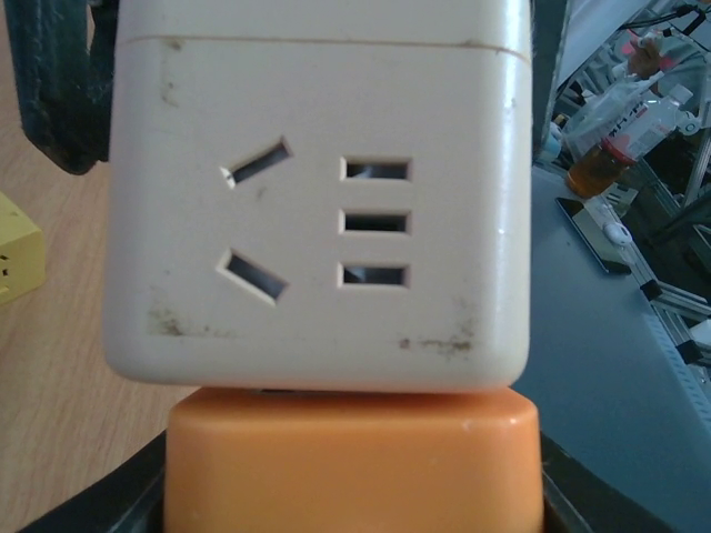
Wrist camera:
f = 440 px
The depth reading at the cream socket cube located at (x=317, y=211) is 5 cm.
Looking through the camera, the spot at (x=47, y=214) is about 32 cm away.
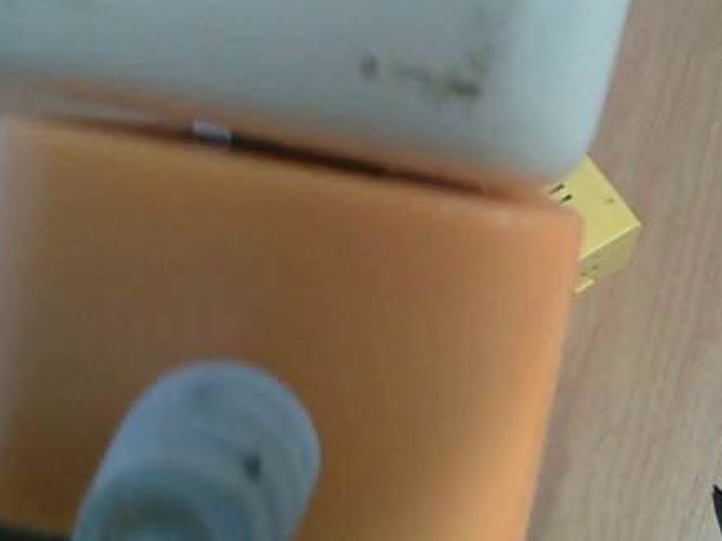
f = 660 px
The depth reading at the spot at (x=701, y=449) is 30 cm.
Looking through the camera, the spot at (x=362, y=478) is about 5 cm away.
